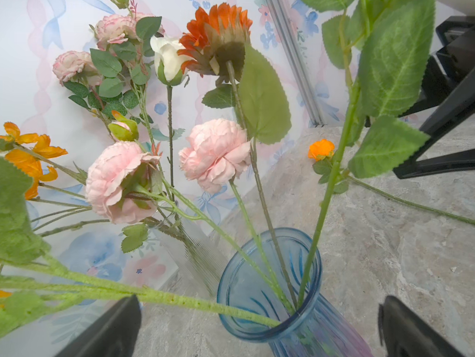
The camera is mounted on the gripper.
- Does a 2.9 centimeters opening suffice to grasp the pink bloom seen at <216, 161> across its width?
[A] No
[B] Yes
- A
- I want to know how far the orange-headed flower seen at <216, 40> is from the camera.
[A] 16.2 centimeters
[B] 25.9 centimeters
[C] 6.3 centimeters
[D] 10.1 centimeters
- B
- what depth is the pink bloom seen at <216, 161> at
[A] 14.0 centimeters
[B] 24.1 centimeters
- B
